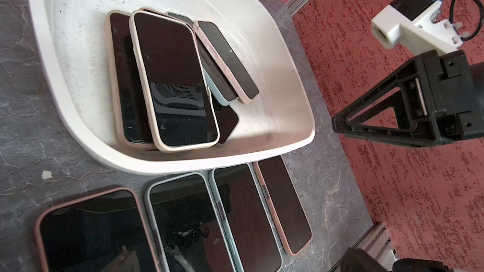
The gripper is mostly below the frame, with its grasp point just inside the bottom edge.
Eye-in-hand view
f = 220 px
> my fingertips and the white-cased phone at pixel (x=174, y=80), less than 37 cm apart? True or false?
true
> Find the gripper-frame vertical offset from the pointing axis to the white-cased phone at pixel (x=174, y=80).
up 3.3 cm
